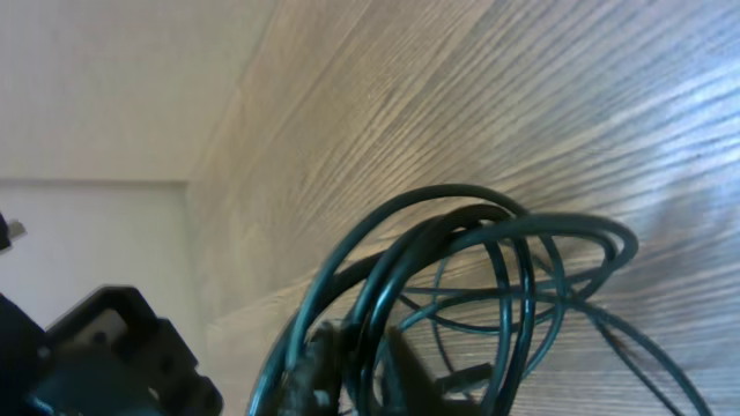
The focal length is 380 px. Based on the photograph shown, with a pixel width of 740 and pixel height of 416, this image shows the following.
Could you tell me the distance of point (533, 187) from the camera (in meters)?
0.244

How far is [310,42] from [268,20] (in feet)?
0.462

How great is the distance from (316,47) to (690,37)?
365mm

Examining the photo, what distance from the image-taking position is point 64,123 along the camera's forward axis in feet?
2.200

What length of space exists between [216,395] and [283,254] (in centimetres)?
39.2

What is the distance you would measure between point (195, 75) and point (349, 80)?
0.368 m

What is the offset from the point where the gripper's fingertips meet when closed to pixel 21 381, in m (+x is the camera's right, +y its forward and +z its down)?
(-0.095, 0.008, 0.014)

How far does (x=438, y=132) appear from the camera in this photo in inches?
12.05

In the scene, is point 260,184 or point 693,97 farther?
point 260,184

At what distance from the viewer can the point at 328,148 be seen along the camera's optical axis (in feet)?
1.440

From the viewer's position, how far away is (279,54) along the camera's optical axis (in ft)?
1.751

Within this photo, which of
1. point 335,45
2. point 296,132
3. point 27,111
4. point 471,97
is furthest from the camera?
point 27,111

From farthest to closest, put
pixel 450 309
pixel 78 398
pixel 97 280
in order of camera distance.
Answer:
1. pixel 97 280
2. pixel 450 309
3. pixel 78 398

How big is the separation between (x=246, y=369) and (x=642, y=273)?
0.671m

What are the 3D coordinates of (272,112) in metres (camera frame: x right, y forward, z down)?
(-0.141, 0.559, -0.140)

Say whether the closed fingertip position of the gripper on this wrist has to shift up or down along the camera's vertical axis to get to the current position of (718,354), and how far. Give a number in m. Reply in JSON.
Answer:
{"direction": "down", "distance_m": 0.035}

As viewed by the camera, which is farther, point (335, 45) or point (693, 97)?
point (335, 45)

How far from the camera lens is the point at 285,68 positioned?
52.2cm

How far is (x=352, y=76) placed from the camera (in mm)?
398

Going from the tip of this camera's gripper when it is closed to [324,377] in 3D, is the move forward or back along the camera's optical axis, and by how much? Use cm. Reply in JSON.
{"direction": "back", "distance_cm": 2.8}

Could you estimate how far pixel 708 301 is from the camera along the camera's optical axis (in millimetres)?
178

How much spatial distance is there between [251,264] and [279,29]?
0.381m

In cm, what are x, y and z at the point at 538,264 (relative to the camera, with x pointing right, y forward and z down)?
(11.1, 24.2, 3.7)

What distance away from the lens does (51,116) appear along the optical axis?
0.647m

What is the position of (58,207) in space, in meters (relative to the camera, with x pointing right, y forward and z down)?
(-0.721, 0.868, 0.003)

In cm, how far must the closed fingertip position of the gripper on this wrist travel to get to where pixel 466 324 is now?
21.9
